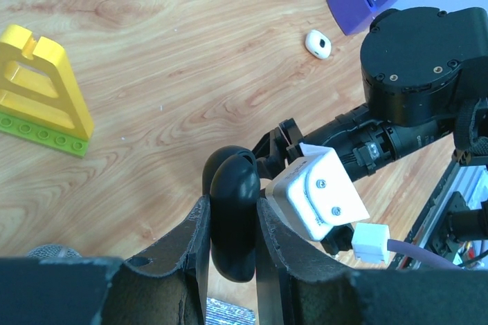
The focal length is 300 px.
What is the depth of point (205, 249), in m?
0.102
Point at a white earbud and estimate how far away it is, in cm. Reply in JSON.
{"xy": [318, 45], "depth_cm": 54.4}
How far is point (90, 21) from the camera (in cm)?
36.0
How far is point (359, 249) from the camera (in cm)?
17.1
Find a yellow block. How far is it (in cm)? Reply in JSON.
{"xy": [30, 88], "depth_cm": 23.4}
